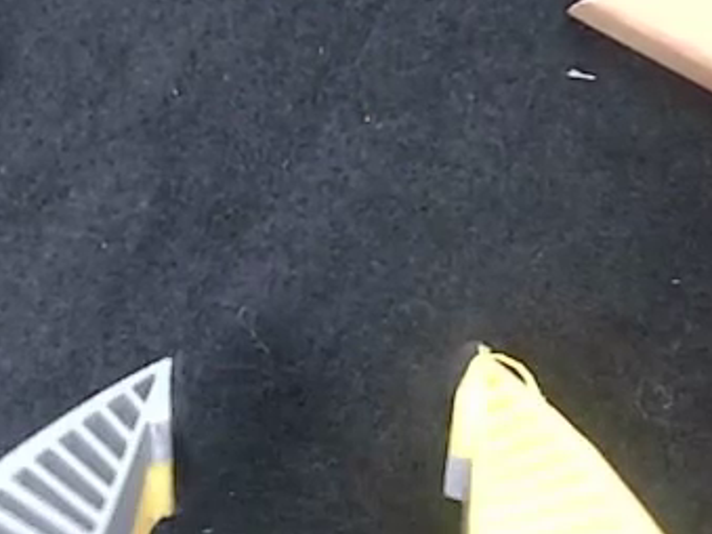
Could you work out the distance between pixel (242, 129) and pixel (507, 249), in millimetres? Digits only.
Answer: 43
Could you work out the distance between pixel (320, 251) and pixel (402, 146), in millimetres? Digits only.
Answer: 20
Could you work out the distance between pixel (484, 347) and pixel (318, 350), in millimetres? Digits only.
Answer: 25
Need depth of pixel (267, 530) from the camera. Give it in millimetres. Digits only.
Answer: 142
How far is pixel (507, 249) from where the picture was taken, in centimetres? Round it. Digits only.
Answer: 15
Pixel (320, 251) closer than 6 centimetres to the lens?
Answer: no
